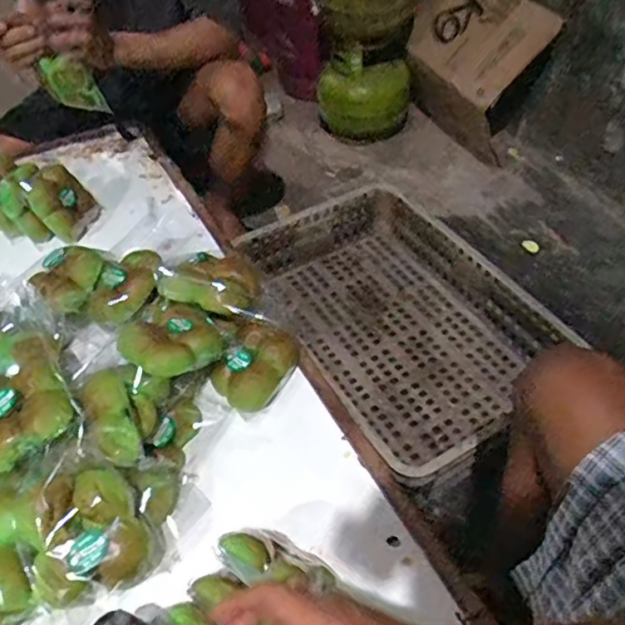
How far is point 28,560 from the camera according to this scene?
572mm

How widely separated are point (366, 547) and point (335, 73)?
3.810ft

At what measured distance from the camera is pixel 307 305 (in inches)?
46.90

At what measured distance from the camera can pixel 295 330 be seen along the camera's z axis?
113.9 cm

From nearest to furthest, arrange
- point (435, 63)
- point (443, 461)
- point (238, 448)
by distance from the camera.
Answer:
point (238, 448)
point (443, 461)
point (435, 63)

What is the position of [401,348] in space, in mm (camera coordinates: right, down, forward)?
(169, 69, 1130)

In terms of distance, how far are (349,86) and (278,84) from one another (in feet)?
0.874

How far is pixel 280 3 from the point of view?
1.475m

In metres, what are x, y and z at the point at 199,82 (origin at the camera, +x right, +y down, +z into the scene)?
(-0.222, -0.453, 1.175)

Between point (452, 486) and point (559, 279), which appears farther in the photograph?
point (559, 279)

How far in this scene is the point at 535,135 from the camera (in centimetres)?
128.8

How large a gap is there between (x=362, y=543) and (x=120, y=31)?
3.315 feet

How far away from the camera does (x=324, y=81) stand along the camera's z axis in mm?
1500

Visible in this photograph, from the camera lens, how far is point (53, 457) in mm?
597

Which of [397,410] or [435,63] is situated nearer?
[397,410]

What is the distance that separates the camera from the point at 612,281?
1.234 m

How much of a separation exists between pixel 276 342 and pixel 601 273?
2.627ft

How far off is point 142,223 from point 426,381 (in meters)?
0.575

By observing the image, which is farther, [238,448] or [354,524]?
[238,448]

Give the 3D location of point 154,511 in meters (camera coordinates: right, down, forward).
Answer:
(-0.166, 0.208, 0.624)

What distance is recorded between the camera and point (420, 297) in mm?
1200

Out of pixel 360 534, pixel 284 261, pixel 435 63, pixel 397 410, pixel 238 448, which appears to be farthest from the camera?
pixel 435 63

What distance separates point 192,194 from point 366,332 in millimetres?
414
